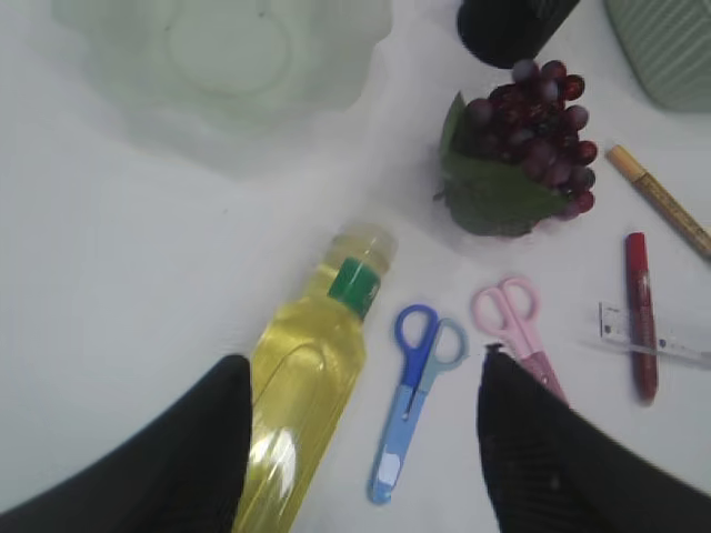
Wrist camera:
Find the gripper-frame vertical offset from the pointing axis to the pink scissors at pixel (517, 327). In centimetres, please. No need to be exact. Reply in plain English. It's 11 cm down in the gripper's frame.
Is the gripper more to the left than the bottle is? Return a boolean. false
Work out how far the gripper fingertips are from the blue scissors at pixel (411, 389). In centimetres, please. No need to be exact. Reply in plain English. 24 cm.
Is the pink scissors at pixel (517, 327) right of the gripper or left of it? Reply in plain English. Right, no doubt.
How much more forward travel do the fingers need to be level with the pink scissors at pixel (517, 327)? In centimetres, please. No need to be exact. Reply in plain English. About 23 cm, forward only.
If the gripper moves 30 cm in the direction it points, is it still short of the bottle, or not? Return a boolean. false
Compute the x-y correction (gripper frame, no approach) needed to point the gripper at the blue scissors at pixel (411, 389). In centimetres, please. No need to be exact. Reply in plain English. Shift 3 cm right and 14 cm down.
